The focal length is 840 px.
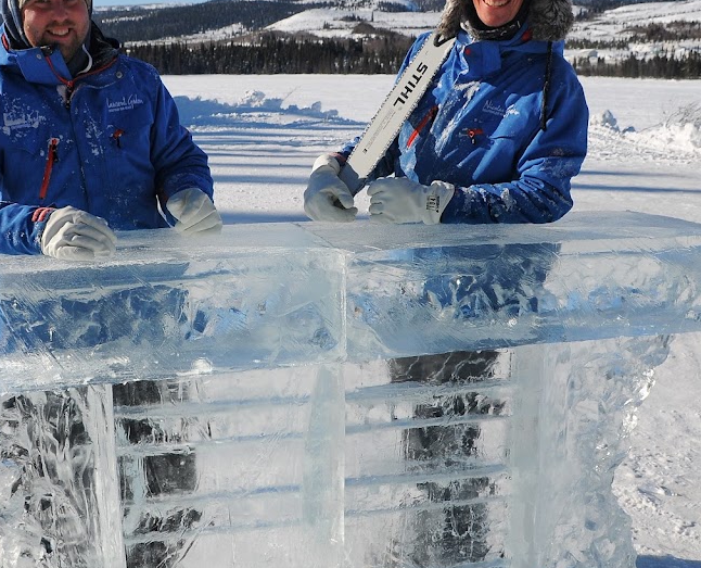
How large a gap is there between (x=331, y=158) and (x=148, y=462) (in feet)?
2.99

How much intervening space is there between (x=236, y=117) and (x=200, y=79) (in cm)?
1461

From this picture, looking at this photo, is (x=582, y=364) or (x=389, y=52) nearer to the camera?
(x=582, y=364)

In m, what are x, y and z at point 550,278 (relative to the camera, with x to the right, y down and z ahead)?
(0.42, -0.01, 1.79)

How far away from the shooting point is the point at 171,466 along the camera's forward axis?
179cm

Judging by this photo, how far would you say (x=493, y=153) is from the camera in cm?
200

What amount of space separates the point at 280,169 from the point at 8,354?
8.53 m

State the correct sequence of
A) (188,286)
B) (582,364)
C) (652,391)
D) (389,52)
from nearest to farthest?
(188,286) → (582,364) → (652,391) → (389,52)

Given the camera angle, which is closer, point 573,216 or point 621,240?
point 621,240

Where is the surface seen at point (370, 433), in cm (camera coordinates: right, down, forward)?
(4, 33, 185)

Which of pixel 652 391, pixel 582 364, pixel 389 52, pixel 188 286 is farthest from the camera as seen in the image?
pixel 389 52

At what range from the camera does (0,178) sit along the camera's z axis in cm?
191

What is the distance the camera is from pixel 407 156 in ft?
7.08

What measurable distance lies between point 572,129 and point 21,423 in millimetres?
1377

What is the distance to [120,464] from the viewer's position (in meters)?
1.68

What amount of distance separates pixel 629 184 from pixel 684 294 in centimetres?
738

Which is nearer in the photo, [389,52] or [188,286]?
[188,286]

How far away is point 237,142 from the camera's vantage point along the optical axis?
13.0m

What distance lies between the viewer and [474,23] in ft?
6.91

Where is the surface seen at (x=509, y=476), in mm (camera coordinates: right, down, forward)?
(365, 443, 1954)

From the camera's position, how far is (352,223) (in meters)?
2.12

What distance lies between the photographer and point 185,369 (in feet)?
5.20

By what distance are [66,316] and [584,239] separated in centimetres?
107
